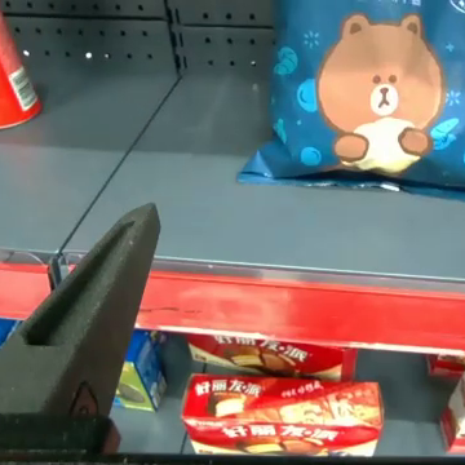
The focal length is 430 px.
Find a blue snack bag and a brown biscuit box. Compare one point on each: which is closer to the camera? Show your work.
Blue snack bag: pixel (392, 82), depth ≈ 27.3 cm
Brown biscuit box: pixel (248, 413), depth ≈ 50.2 cm
Compare the depths: 27.3 < 50.2
Answer: blue snack bag
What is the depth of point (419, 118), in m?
0.285
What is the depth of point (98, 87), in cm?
45.5
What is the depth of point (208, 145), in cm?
37.2
